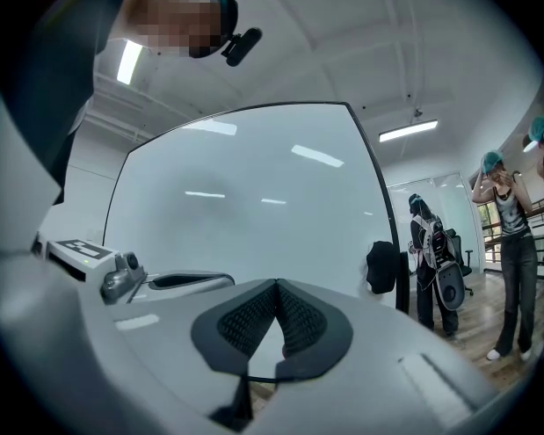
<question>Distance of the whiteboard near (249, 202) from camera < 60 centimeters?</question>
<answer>Yes.</answer>
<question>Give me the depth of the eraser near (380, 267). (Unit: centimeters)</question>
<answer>Roughly 22.5 centimeters.</answer>
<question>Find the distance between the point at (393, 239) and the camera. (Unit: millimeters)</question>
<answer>That's 263 millimeters.</answer>
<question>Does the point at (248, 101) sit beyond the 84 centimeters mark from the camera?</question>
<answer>Yes.</answer>
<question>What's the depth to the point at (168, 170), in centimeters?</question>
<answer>Around 41.5 centimeters.</answer>
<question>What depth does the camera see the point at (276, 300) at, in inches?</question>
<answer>Looks like 4.0 inches.</answer>
